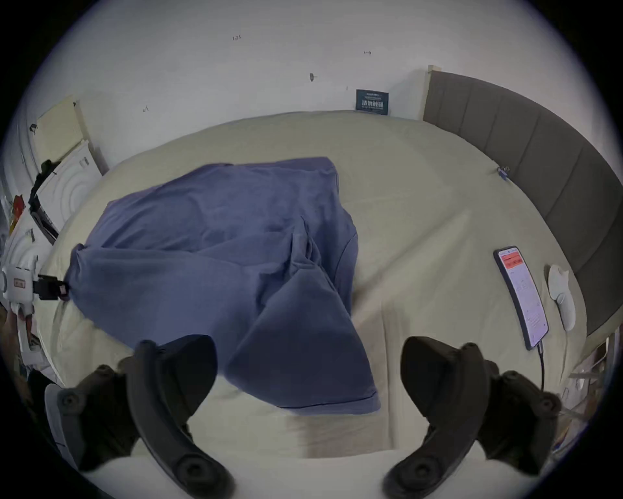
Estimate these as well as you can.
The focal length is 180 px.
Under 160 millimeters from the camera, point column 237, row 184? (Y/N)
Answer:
N
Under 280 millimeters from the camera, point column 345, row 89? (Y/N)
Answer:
N
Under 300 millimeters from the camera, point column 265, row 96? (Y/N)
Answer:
N
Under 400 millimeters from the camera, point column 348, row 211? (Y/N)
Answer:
Y
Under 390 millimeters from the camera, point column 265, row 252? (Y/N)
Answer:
Y
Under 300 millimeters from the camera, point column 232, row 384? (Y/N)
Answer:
Y
